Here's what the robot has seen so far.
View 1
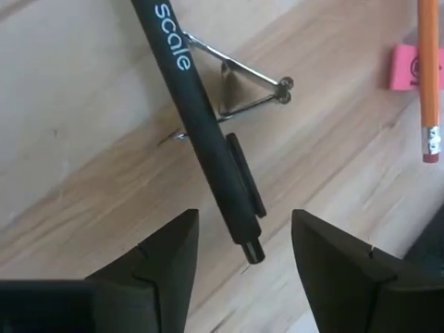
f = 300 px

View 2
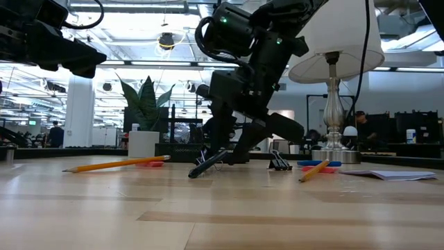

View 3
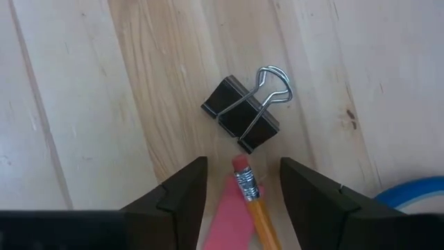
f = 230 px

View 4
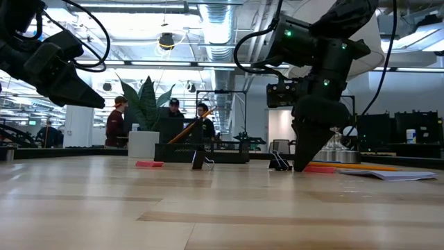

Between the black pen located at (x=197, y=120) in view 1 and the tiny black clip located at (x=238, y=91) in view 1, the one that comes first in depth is the black pen.
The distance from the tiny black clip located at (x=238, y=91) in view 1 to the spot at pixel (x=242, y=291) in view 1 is 8.9 cm.
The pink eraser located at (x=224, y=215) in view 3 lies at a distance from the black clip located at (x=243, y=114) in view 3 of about 5.0 cm.
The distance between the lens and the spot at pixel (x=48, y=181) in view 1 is 9.3 cm.
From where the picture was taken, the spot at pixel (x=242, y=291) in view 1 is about 13.8 cm away.
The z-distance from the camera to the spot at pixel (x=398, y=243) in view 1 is 18.6 cm.
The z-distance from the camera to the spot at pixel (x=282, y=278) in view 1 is 14.8 cm.
